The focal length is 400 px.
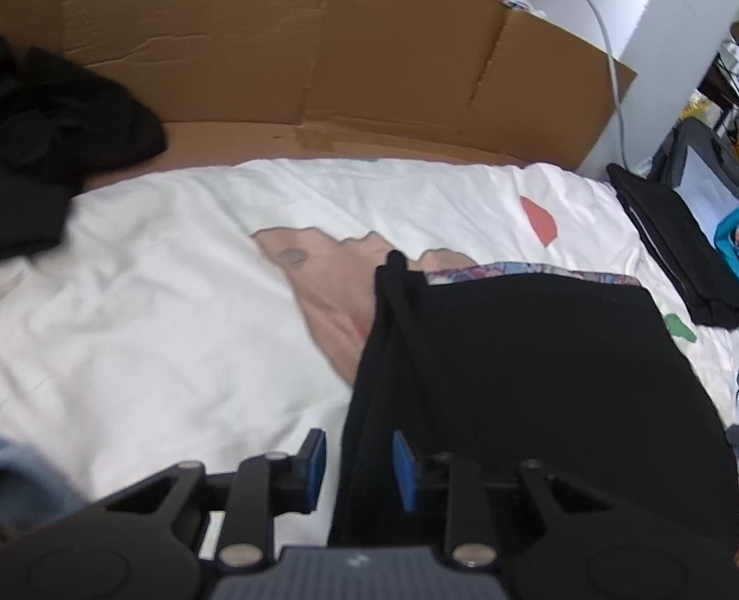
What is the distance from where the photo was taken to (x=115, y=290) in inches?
8.54

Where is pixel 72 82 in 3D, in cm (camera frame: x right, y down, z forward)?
(-31.4, -24.9, 29.2)

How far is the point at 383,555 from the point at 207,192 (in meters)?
0.287

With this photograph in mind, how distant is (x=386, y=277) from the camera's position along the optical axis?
0.805 ft

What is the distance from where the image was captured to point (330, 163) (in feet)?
1.193

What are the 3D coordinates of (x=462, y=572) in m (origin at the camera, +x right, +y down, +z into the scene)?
(0.015, 0.043, 0.052)

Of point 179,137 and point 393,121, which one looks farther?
point 393,121

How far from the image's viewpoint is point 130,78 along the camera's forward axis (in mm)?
346

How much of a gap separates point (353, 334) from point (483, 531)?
0.185 m

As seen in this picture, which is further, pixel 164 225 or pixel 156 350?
pixel 164 225

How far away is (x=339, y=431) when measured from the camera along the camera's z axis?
0.202 metres

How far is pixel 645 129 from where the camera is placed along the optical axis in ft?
1.739

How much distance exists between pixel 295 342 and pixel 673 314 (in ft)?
1.457

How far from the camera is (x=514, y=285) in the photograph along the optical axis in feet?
0.823

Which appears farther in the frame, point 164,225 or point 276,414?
point 164,225

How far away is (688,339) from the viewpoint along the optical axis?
365 millimetres

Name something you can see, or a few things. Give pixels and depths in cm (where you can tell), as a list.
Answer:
- white printed bedsheet [147, 309]: 21.6 cm
- cardboard wall [282, 68]: 39.3 cm
- crumpled black garment [13, 143]
- folded black garment [534, 374]

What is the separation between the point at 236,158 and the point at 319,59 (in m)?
0.152
